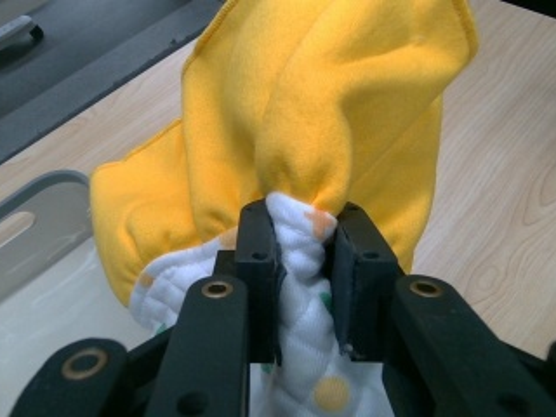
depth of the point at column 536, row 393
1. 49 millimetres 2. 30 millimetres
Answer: 1. 49 millimetres
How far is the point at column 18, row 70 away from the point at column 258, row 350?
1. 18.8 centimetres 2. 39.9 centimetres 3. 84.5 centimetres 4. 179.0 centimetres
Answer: 4. 179.0 centimetres
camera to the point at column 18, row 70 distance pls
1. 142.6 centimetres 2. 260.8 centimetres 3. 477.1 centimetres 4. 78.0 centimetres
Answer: 1. 142.6 centimetres
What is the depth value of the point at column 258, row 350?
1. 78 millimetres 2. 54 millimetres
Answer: 1. 78 millimetres
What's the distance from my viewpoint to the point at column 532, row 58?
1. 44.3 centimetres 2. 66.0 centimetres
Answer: 1. 44.3 centimetres
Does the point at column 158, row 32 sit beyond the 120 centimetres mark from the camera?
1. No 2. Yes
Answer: 2. Yes
